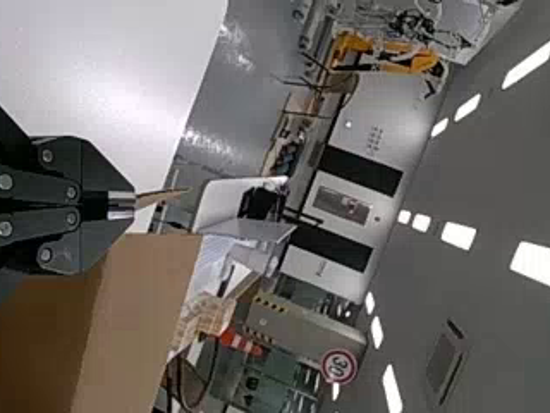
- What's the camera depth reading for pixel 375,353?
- It's 689 cm away.
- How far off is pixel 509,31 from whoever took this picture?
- It's 627 cm away.
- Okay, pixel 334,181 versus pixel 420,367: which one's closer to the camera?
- Should be pixel 420,367.
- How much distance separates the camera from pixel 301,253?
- Roughly 1088 cm.
